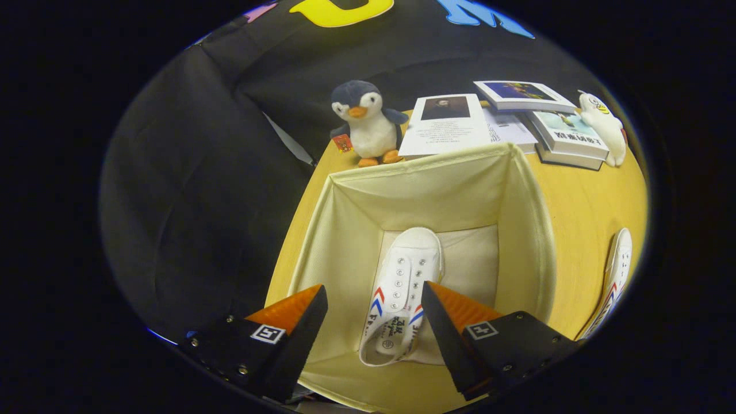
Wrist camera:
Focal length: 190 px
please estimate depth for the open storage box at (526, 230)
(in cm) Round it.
Roughly 12 centimetres
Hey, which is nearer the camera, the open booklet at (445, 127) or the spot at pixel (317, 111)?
The open booklet at (445, 127)
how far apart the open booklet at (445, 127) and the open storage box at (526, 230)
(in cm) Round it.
Roughly 28 centimetres
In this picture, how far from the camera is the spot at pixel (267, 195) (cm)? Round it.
Roughly 76 centimetres
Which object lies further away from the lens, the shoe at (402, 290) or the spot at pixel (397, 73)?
The spot at pixel (397, 73)
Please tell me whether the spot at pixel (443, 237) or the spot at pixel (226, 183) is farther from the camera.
The spot at pixel (226, 183)
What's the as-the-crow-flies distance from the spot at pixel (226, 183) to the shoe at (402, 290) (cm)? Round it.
Roughly 78 centimetres
